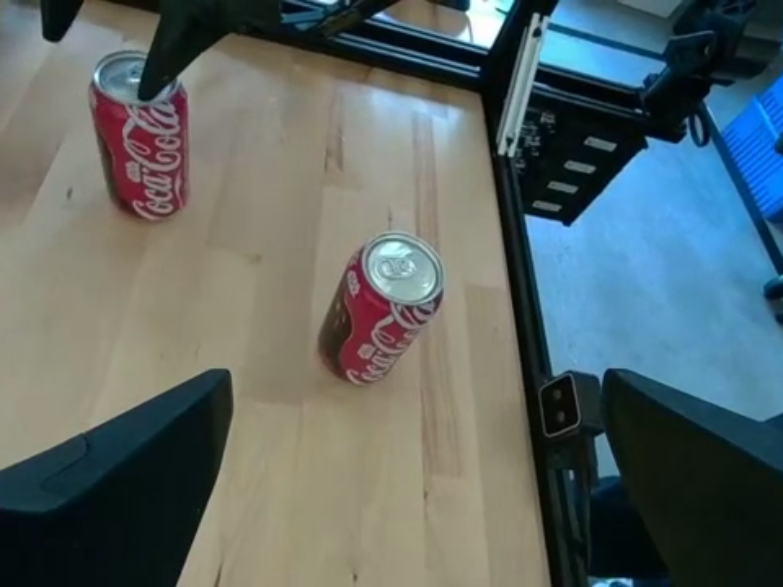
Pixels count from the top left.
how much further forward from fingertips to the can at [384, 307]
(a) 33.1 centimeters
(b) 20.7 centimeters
(b) 20.7 centimeters
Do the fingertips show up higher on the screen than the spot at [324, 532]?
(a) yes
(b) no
(a) yes
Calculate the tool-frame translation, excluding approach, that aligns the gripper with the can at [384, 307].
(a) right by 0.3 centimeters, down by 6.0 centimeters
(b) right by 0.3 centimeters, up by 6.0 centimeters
(a) right by 0.3 centimeters, down by 6.0 centimeters
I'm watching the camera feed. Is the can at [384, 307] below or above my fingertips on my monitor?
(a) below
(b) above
(b) above
